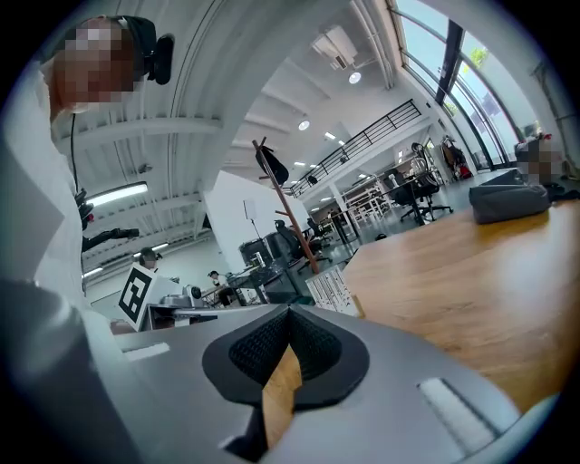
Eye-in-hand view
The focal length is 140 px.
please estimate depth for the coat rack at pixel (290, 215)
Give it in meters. About 0.827 meters
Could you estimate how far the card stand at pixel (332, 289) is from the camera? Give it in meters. About 0.318 meters
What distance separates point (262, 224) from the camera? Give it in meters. About 3.653 meters
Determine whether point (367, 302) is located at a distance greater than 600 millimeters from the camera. No
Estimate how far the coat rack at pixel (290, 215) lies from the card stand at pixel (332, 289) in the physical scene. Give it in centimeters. About 57.9 centimeters
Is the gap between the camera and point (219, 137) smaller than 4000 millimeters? Yes
